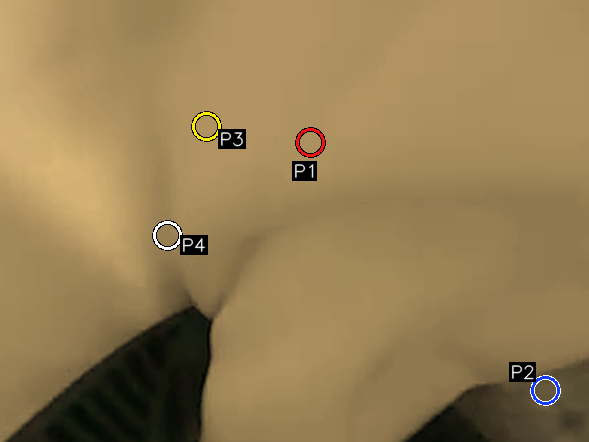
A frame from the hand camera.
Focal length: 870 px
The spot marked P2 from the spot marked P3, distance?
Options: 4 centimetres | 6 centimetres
6 centimetres
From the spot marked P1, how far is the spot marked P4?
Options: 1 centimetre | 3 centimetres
3 centimetres
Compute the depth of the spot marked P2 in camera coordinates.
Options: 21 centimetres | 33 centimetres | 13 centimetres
13 centimetres
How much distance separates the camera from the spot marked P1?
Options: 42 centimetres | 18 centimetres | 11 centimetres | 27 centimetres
11 centimetres
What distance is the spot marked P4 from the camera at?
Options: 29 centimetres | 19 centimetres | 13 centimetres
13 centimetres
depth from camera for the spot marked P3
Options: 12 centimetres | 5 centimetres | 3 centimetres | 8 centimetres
12 centimetres
